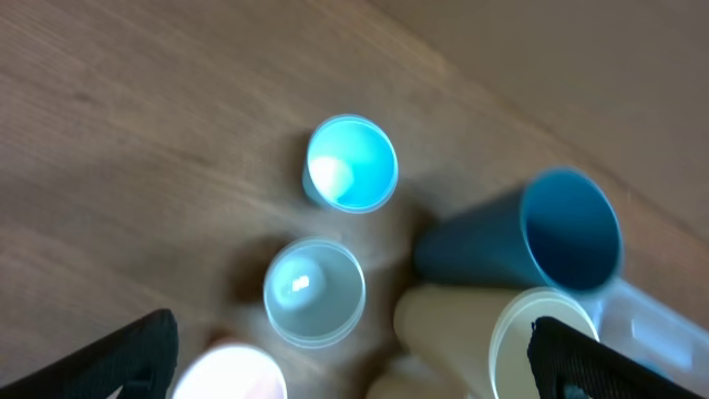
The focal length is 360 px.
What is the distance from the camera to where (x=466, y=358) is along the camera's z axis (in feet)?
0.78

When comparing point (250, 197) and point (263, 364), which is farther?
point (250, 197)

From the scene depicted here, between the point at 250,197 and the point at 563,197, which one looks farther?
the point at 250,197

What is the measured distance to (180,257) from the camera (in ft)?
1.05

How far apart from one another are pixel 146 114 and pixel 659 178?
61.8 centimetres

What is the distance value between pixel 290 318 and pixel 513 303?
17.9 centimetres

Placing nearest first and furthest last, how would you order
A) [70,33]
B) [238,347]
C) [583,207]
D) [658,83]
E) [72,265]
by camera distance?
1. [238,347]
2. [583,207]
3. [72,265]
4. [70,33]
5. [658,83]

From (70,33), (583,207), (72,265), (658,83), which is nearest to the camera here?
(583,207)

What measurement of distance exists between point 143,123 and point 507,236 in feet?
1.06

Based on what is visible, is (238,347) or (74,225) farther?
(74,225)

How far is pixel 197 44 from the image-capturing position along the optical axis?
0.35 meters

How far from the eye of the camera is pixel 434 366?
0.29m

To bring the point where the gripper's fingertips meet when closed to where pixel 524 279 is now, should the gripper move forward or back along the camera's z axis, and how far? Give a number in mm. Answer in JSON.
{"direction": "forward", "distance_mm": 151}

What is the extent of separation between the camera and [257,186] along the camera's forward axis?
1.147 ft

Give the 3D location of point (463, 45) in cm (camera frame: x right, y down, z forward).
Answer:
(12.6, -18.2, 42.2)

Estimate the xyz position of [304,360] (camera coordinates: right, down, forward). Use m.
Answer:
(-0.050, 0.152, 0.341)

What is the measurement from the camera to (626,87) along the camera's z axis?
37.9cm

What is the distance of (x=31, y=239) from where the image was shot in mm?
287

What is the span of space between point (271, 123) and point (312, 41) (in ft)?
0.35

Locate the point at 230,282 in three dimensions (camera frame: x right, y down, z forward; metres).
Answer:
(-0.115, 0.075, 0.330)

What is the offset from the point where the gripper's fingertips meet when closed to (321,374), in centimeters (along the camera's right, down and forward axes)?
(-3.2, 13.3, 24.9)

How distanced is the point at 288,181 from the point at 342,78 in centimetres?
13.1

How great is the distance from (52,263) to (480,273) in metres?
0.35

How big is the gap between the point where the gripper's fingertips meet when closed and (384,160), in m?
0.23

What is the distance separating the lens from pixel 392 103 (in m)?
0.41

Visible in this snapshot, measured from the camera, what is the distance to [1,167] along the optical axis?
28.8 centimetres

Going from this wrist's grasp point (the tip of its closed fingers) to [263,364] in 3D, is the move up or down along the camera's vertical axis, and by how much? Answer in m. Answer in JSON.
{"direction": "down", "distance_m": 0.081}
